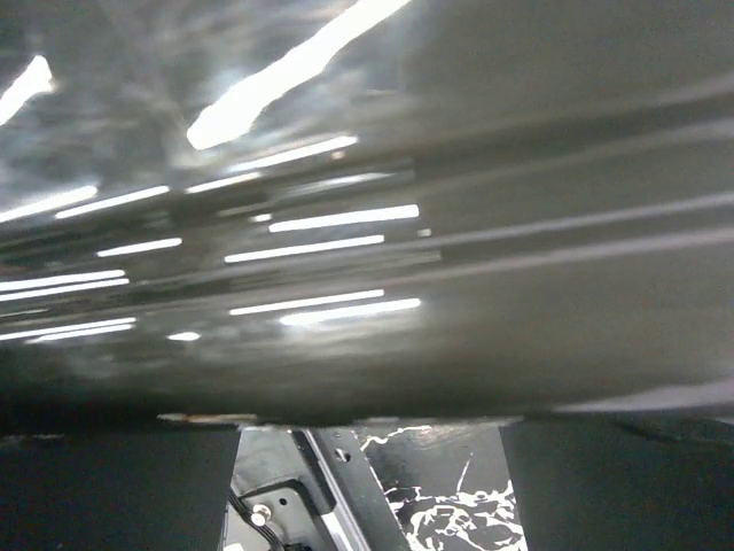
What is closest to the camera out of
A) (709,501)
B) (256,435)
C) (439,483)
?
(709,501)

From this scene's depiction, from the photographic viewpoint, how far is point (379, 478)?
30.5cm

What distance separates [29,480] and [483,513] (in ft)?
0.951

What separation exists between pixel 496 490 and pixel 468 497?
0.061 feet

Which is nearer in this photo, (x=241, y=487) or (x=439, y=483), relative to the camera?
(x=439, y=483)

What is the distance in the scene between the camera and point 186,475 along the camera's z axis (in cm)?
9.5

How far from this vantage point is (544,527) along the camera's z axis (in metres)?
0.096

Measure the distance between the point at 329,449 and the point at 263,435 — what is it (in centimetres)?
4.9

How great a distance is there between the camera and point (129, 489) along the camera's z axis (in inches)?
2.86

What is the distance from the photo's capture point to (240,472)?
332mm

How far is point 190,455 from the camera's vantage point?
0.322 feet

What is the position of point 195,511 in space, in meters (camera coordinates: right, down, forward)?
(-0.039, 0.052, 0.099)

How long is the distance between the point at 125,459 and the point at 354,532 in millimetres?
293

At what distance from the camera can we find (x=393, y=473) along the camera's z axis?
0.988ft

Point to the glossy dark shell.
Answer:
[401,194]

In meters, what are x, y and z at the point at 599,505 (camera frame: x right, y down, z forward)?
(0.037, 0.037, 0.073)

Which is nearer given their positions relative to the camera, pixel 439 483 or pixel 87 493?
pixel 87 493

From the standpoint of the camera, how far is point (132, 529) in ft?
0.246
